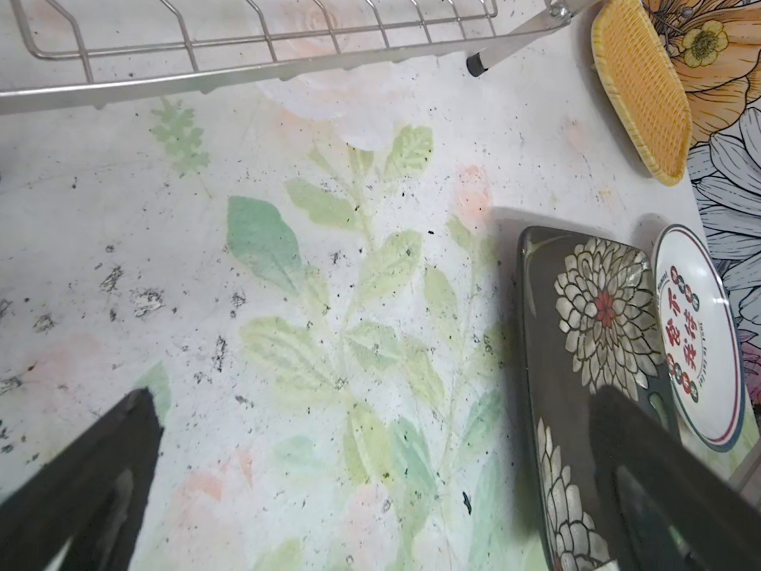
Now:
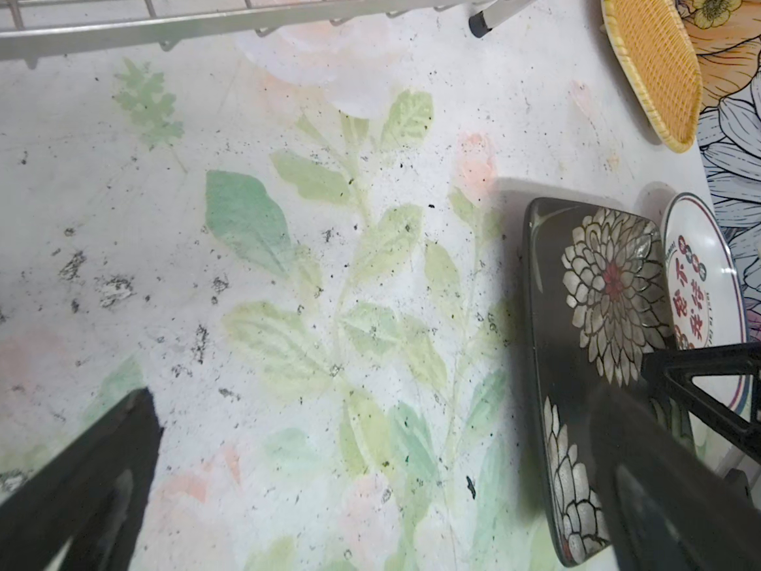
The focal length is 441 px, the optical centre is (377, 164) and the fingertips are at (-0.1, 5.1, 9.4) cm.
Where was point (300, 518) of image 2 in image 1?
[306, 522]
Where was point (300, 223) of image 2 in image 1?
[311, 246]
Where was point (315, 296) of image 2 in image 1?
[323, 313]
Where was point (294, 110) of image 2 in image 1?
[306, 143]
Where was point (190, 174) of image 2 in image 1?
[214, 199]
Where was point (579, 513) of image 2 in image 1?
[571, 533]
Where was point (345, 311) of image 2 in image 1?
[350, 328]
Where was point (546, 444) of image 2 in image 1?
[539, 465]
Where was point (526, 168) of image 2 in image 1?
[520, 199]
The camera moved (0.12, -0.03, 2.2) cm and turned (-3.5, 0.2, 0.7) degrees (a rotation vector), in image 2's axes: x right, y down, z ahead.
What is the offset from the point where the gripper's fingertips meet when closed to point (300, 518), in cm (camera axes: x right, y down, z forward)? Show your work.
Match in image 1: (306, 522)
Lens distortion: small
Corrected for the turn = (306, 522) rotated by (3.5, -0.2, -0.7) degrees = (312, 480)
Shift in y = 480 - 518 = -38 px
Pixels from centre = 480 - 164 = 316 px
Depth = (focal length * move down - pixels from centre * move ahead) / shift = (441 * (-0.03) - 316 * 2.2) / (-38) = (-13.23 - 695.2) / (-38) = -708.43 / (-38) = 18.6 cm
Right of the camera ≈ -3.2 cm
Down from the camera ≈ 14.0 cm
Offset = (right, down, depth) - fingertips = (-3.2, 14.0, 18.6) - (-0.1, 5.1, 9.4) = (-3.1, 8.9, 9.2) cm
Between the fingers? no
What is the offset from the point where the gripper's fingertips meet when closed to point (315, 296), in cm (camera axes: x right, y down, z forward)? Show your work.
Match in image 1: (323, 313)
Lens distortion: small, but non-square pixels can throw off triangulation
Depth by eye ≈ 20.6 cm
Right of the camera ≈ -2.9 cm
Down from the camera ≈ 5.8 cm
Offset = (right, down, depth) - fingertips = (-2.9, 5.8, 20.6) - (-0.1, 5.1, 9.4) = (-2.8, 0.7, 11.2) cm
Between the fingers? no
